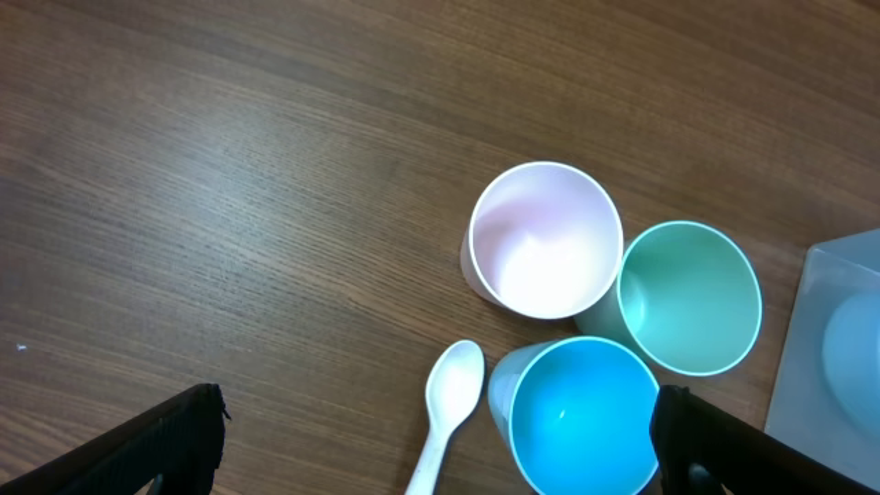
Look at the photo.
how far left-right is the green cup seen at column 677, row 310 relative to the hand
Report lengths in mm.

143 millimetres right

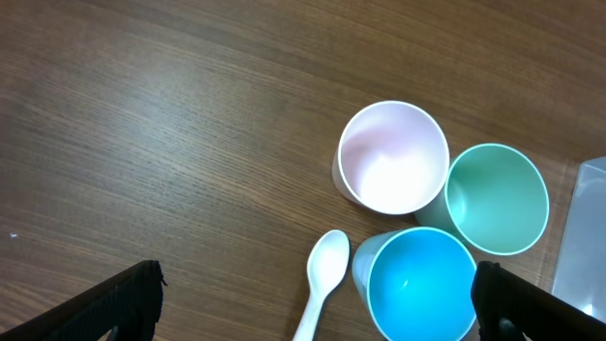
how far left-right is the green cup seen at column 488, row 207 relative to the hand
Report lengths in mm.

141 millimetres right

